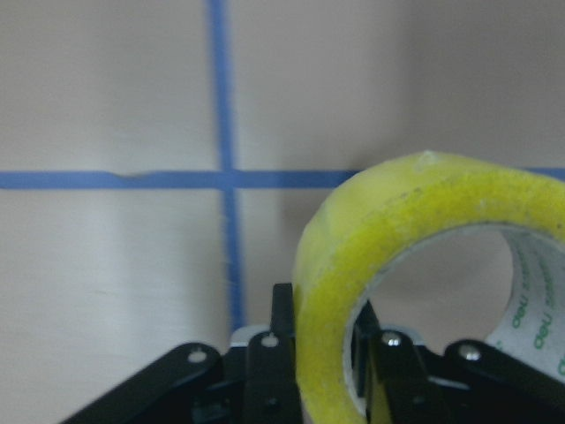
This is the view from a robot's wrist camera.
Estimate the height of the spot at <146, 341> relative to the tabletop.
~0 millimeters.

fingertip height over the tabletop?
~75 millimeters.

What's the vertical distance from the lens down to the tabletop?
~222 millimeters.

